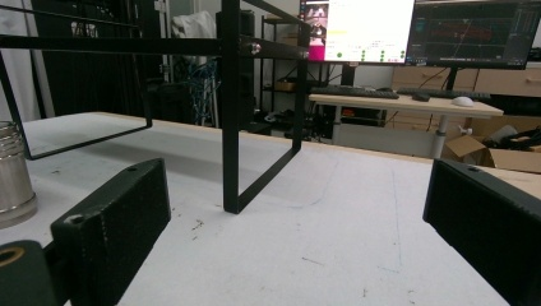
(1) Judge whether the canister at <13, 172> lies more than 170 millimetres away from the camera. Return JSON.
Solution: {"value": true}
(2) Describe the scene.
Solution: Two black gripper fingers reach over a white tabletop, with a black metal frame standing on it and a silvery metal container at the left edge. Behind it is a cluttered room with a desk holding a keyboard and a white mouse, lit screens above it, and open cardboard boxes on the right.
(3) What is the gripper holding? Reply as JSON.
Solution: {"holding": null}
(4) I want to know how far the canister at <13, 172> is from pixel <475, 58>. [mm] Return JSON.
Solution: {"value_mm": 1734}
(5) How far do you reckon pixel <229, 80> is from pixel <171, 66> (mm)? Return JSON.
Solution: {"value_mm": 2444}
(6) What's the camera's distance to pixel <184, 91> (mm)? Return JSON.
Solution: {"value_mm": 2154}
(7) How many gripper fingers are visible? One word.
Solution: Two
